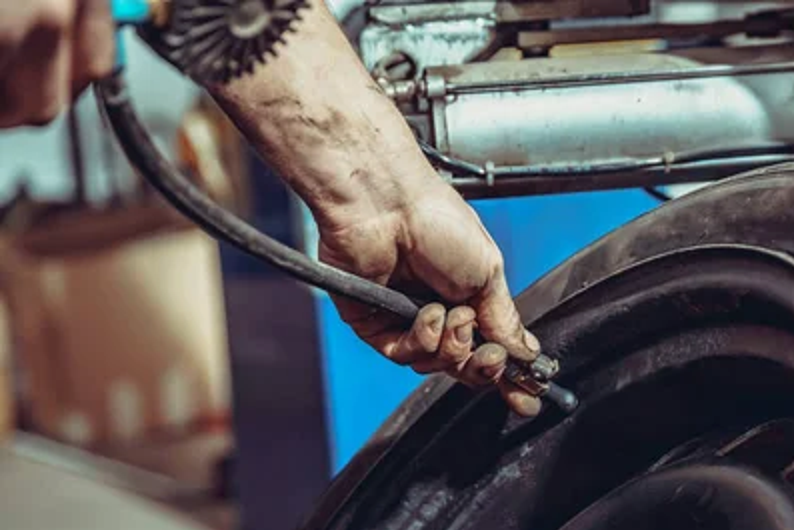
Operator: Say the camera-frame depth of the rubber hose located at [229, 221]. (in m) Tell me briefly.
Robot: Close to 1.24 m.
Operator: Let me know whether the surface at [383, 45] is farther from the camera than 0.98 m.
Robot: Yes.
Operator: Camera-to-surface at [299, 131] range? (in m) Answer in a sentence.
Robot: That's 1.30 m.
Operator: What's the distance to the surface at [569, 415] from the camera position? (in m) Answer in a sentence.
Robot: Its depth is about 1.46 m.
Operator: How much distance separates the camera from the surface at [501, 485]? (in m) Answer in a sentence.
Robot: The depth is 1.47 m.
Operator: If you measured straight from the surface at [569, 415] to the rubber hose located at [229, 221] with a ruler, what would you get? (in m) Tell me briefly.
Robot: Just about 0.31 m.
